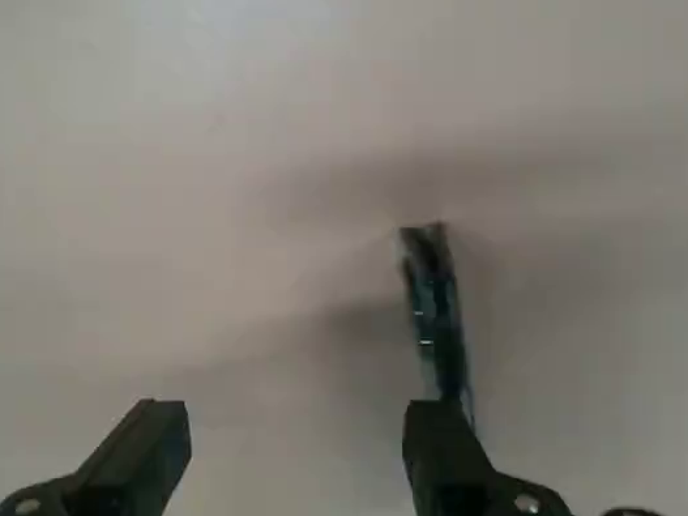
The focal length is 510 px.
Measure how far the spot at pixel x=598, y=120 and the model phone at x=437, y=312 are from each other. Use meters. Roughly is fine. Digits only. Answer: 0.12
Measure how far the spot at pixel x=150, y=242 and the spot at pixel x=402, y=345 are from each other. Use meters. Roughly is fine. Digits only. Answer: 0.15
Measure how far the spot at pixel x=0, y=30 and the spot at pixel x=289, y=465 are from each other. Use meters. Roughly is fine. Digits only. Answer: 0.28
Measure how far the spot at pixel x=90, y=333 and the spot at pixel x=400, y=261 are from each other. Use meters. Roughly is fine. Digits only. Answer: 0.18
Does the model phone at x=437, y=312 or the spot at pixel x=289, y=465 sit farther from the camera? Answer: spot at pixel x=289, y=465
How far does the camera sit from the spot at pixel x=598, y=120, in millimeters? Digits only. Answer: 231
